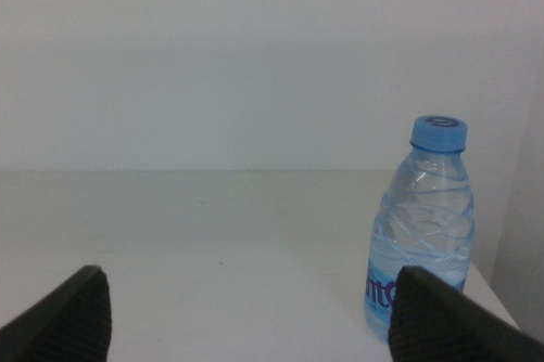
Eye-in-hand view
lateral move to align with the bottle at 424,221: 0.12 m right
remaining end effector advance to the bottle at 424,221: 0.18 m
